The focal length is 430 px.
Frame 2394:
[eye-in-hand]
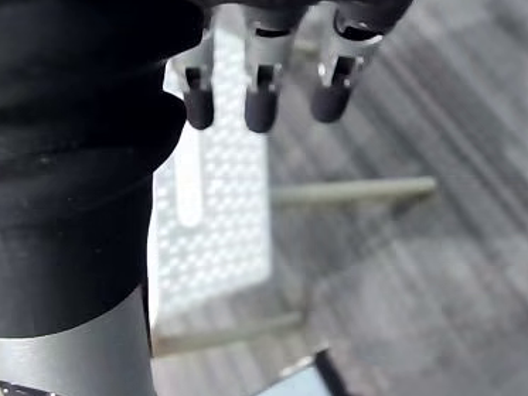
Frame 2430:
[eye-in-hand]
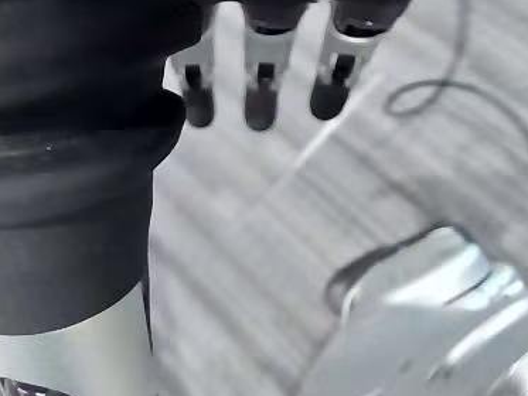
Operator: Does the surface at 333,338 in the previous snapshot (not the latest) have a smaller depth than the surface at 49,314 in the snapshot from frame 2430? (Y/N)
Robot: N
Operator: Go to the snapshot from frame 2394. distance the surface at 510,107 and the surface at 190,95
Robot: Approx. 0.602 m
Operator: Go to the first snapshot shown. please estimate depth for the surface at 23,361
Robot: Approx. 0.064 m
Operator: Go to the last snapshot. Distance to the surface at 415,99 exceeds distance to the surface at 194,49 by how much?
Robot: Approx. 0.454 m
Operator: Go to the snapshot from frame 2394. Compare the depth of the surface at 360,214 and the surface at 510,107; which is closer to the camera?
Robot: The surface at 510,107
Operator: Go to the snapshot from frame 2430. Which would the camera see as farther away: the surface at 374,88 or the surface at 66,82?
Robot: The surface at 374,88
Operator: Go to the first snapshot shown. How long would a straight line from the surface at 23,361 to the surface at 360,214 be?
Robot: Approx. 0.798 m
